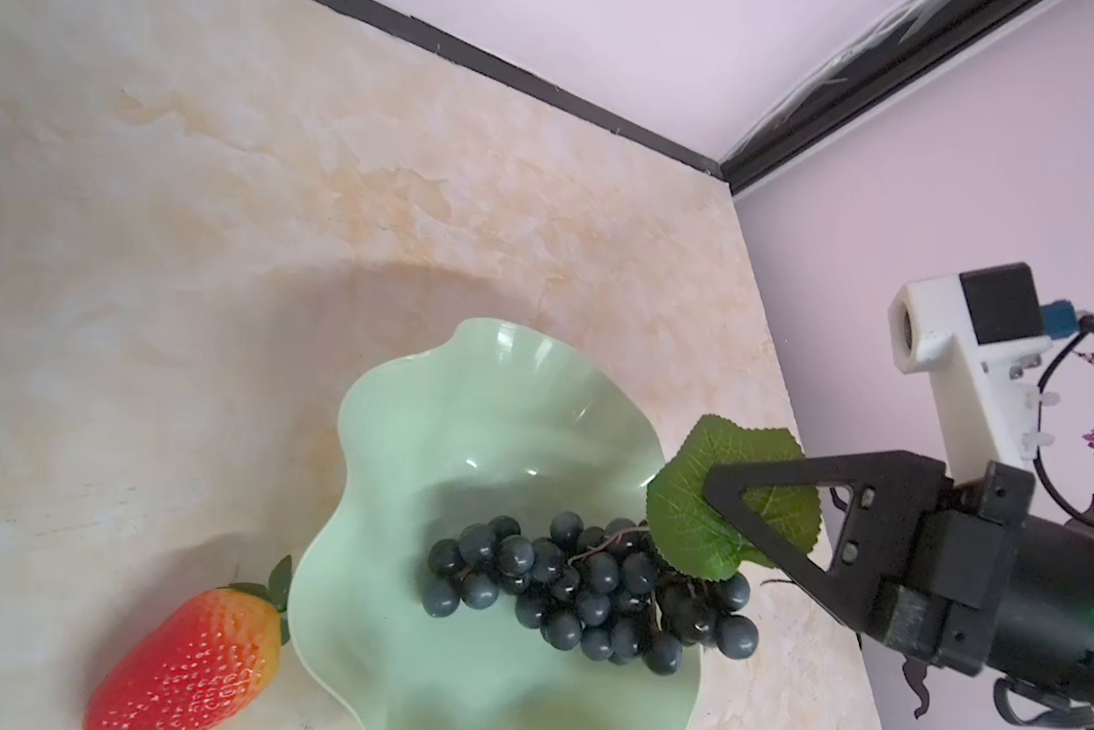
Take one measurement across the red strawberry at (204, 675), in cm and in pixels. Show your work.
Actual size ~ 3.7 cm
Opposite edges: (167, 619), (230, 715)
Size in pixels = sqrt((230 - 167)**2 + (715 - 619)**2) = 115 px
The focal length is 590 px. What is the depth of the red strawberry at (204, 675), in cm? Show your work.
Distance from the camera = focal length * actual size / size in pixels = 590 * 3.7 / 115 = 19.0 cm
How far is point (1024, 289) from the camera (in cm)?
22.7
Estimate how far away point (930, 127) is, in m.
0.61
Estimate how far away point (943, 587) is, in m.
0.19
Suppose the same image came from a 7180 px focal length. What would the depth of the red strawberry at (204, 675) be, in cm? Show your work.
Distance from the camera = focal length * actual size / size in pixels = 7180 * 3.7 / 115 = 231.0 cm
